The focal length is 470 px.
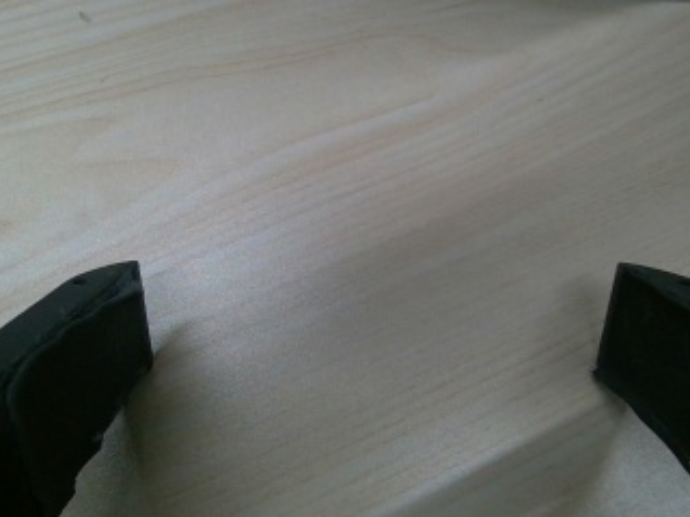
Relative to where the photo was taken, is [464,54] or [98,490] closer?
[98,490]

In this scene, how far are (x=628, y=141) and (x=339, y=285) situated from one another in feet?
0.309

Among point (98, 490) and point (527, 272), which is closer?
point (98, 490)

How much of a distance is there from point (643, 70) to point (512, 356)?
104 mm

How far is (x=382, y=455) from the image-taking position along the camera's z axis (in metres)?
0.100

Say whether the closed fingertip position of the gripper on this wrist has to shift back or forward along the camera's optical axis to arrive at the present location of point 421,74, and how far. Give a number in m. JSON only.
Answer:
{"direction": "forward", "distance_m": 0.030}

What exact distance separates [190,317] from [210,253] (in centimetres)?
1.7

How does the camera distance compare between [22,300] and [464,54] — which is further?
[464,54]

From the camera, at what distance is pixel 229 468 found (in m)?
0.098

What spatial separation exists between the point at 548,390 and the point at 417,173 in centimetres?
6.4

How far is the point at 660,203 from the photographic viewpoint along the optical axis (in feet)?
0.418

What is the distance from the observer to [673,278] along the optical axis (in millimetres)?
82

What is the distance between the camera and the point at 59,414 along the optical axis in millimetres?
62

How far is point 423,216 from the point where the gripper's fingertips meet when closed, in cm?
2.5

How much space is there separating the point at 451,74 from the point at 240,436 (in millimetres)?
118

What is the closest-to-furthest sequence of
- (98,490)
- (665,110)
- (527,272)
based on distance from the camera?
(98,490)
(527,272)
(665,110)

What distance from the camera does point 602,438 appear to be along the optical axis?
10.3 centimetres

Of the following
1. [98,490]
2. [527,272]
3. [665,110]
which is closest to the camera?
[98,490]

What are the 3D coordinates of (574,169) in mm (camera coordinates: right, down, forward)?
(64, -25, 131)

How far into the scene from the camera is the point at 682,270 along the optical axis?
12.0 cm

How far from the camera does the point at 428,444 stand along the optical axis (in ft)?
0.331

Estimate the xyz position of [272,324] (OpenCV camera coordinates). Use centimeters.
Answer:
(-1.7, 1.6, 11.1)

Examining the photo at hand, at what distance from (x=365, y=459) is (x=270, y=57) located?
118mm

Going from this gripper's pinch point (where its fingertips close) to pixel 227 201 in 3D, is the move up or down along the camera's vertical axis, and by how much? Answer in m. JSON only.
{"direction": "up", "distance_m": 0.023}

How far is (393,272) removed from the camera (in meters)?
0.117

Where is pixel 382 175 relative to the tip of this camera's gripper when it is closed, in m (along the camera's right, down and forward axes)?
(0.003, -0.030, 0.015)

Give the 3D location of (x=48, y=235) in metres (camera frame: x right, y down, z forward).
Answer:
(-0.076, -0.006, 0.118)
